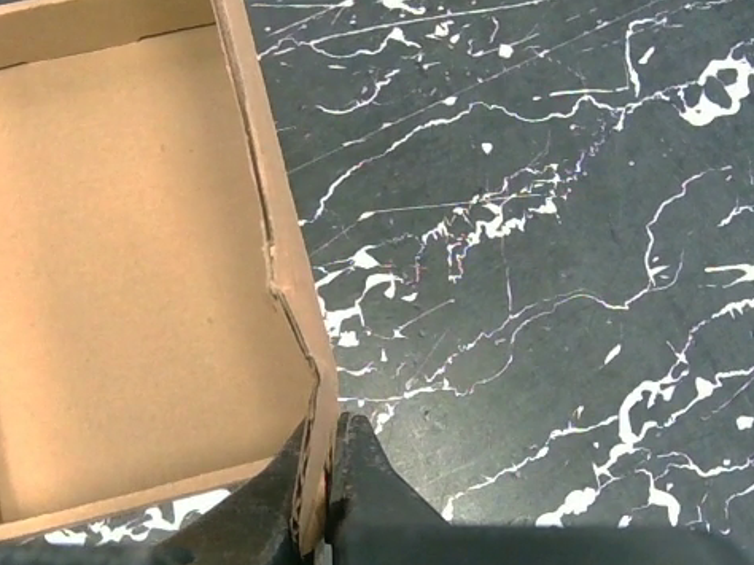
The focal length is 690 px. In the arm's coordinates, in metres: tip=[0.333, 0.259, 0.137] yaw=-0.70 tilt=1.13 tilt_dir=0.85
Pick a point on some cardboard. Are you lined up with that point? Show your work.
Cardboard: pixel (134, 352)
Going straight down, the gripper lands at: (332, 472)
Gap right in the picture ~ -0.076 m
Gap up in the picture ~ 0.046 m
Picture right, in the arm's axes = (cos(yaw), sin(yaw)) = (cos(-0.70), sin(-0.70)) = (0.765, -0.644)
Picture up, in the arm's axes = (-sin(yaw), cos(yaw)) = (0.644, 0.765)
Move = gap right * picture right + gap up * picture up = -0.076 * (0.765, -0.644) + 0.046 * (0.644, 0.765) = (-0.029, 0.084) m
New position = tip + move = (0.333, 0.259) + (-0.029, 0.084) = (0.304, 0.343) m
Distance to move = sqrt((-0.029)**2 + 0.084**2) = 0.089 m
Lined up (within 0.02 m)? 0.089 >= 0.02, so no
